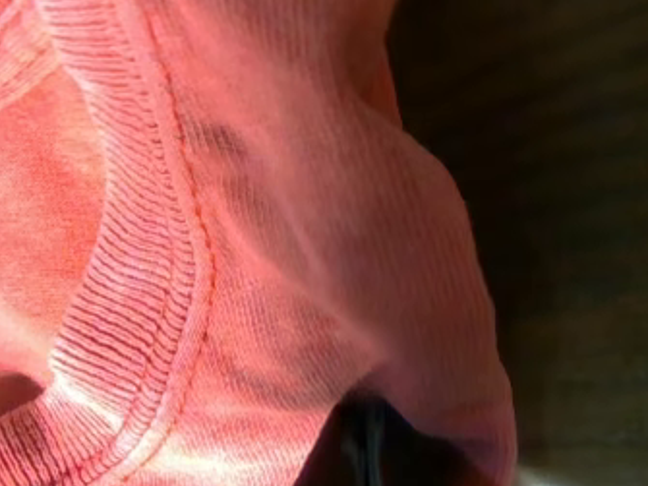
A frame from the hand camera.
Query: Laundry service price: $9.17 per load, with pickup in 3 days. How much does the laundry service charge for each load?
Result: $9.17 per load
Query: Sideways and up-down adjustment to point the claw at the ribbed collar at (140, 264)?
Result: Left: 3.8 cm / up: 2.0 cm
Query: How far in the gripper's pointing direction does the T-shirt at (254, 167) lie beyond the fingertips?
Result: Around 1.6 cm
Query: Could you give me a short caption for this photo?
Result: Sunlit fabric, seen up close
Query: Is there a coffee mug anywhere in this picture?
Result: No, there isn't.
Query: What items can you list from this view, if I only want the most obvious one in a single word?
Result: Shirt
